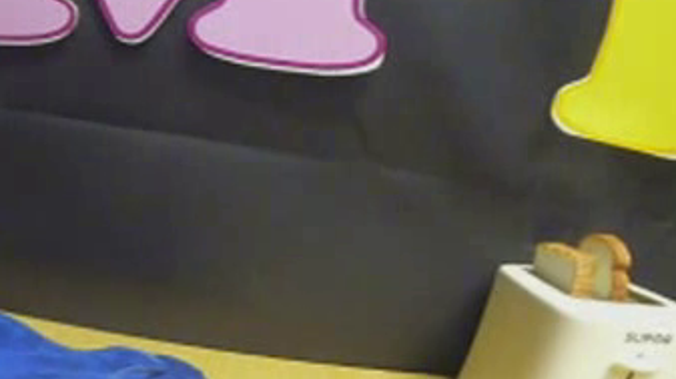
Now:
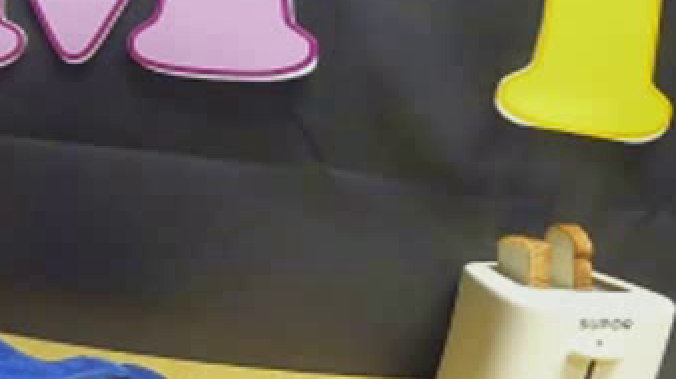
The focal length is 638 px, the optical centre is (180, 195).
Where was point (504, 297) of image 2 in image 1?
[553, 306]
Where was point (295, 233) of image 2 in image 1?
[341, 230]
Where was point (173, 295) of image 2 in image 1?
[210, 285]
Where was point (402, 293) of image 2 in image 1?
[432, 291]
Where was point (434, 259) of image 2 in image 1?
[468, 259]
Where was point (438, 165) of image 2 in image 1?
[485, 168]
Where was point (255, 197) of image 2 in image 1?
[305, 191]
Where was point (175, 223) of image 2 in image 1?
[220, 213]
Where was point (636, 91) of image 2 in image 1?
out of view
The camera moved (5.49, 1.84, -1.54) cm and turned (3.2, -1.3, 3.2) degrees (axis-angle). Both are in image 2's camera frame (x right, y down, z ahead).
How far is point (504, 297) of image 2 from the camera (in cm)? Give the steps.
Match in image 1: (553, 306)
Lens distortion: too large to triangulate
Estimated depth ≈ 36.2 cm
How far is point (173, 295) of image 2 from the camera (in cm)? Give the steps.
Match in image 1: (210, 285)
Lens distortion: too large to triangulate
Estimated depth ≈ 60.3 cm
